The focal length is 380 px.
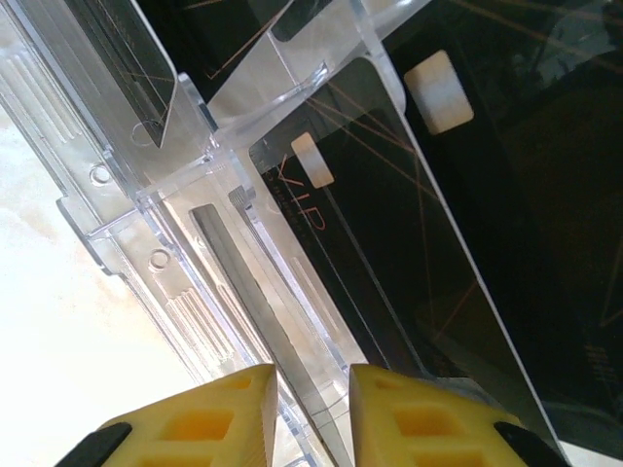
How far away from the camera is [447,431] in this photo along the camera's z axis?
69 mm

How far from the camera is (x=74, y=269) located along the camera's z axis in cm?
14.0

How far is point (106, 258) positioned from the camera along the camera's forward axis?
0.464 feet

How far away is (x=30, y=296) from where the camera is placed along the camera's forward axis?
13.9 centimetres

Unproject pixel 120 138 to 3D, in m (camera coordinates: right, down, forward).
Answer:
(-0.068, -0.035, 0.136)

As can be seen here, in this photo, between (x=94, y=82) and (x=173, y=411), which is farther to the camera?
(x=94, y=82)

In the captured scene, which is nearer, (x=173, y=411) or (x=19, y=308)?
(x=173, y=411)

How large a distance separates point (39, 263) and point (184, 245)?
0.052 meters

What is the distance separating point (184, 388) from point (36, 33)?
138 mm

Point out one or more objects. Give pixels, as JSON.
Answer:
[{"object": "clear slotted stand", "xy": [147, 214]}]

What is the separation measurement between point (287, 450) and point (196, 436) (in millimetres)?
103

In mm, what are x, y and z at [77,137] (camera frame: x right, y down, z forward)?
(-83, -36, 135)

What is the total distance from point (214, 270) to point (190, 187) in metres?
0.033

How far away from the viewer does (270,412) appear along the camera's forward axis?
81 mm

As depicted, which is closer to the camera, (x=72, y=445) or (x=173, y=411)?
(x=173, y=411)

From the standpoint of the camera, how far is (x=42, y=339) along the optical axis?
14.1cm

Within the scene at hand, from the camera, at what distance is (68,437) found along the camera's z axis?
148 millimetres

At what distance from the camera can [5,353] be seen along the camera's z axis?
0.140 metres
